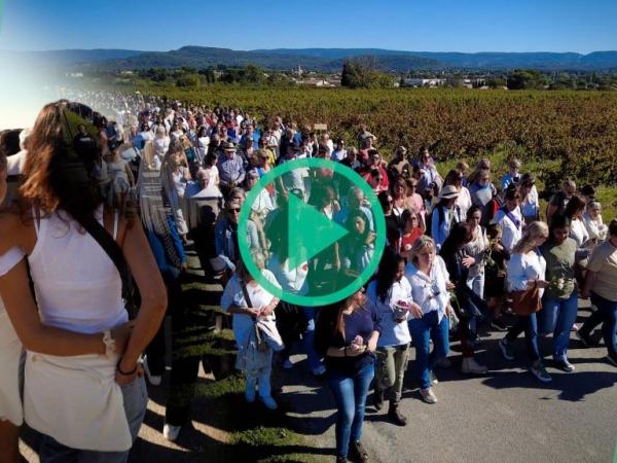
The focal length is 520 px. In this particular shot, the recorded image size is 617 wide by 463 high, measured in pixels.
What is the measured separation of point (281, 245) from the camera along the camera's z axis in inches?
198

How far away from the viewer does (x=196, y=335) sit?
523 cm

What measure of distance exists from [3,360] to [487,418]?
356cm

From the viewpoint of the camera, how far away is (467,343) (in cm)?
493

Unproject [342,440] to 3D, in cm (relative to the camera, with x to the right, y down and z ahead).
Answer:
(23, 140, 346)

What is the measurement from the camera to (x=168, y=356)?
495cm

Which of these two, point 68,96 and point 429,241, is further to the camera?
point 68,96

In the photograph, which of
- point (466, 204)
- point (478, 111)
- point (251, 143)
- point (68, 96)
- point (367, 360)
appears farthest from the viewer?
point (478, 111)

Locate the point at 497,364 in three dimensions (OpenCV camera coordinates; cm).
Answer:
(187, 132, 512)

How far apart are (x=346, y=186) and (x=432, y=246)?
2076 mm

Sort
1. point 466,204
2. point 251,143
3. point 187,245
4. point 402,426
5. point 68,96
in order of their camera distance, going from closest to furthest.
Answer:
point 402,426
point 68,96
point 466,204
point 187,245
point 251,143

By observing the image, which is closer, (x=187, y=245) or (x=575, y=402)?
(x=575, y=402)

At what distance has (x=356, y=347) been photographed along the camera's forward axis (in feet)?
10.8

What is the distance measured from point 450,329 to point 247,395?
2.46 metres

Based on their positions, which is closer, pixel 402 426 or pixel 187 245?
pixel 402 426

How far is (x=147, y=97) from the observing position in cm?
1922

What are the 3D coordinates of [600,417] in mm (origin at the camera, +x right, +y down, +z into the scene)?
(2422, 1542, 4282)

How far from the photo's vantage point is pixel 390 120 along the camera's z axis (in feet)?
105

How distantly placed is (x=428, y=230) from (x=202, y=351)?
3.43m

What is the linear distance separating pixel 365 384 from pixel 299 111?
37.1 m

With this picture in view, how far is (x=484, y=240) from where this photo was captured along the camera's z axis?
17.3ft

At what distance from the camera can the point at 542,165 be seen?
67.4 ft

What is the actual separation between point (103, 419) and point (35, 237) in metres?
0.70
